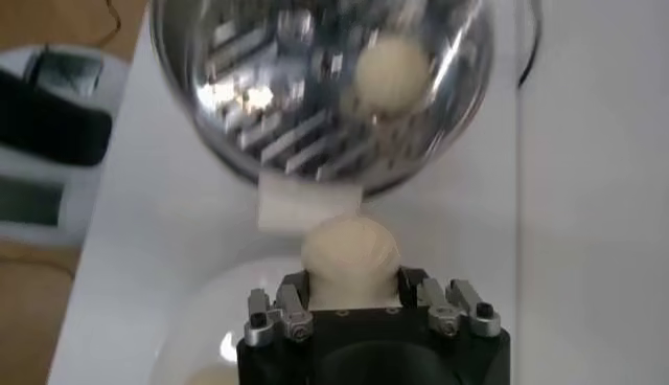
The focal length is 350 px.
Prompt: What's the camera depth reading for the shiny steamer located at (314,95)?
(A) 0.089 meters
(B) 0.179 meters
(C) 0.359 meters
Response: (C)

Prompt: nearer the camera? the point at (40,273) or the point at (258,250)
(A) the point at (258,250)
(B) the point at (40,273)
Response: (A)

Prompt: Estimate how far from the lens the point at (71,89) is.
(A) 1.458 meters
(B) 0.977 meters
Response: (B)

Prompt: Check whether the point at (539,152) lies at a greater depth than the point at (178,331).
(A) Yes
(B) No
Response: (A)

